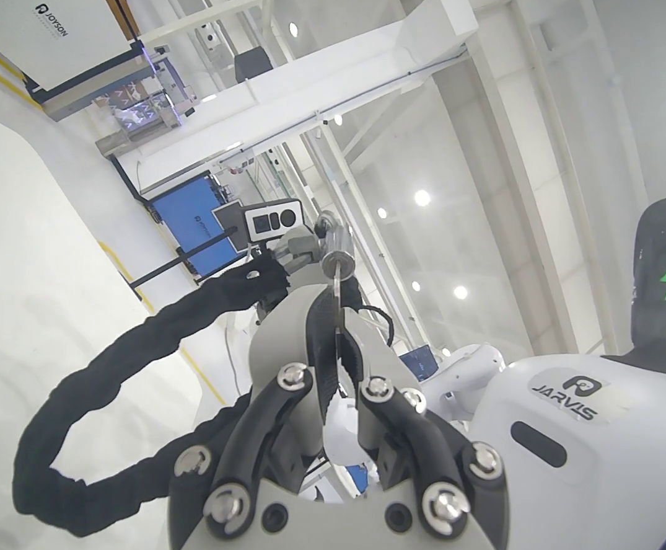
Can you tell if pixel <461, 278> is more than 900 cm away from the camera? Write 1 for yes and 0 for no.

0

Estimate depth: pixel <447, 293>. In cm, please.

566.5

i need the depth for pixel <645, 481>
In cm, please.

20.1

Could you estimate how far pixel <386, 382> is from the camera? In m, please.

0.085

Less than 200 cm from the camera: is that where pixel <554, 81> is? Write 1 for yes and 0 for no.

0

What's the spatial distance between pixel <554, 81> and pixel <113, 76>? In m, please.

5.072

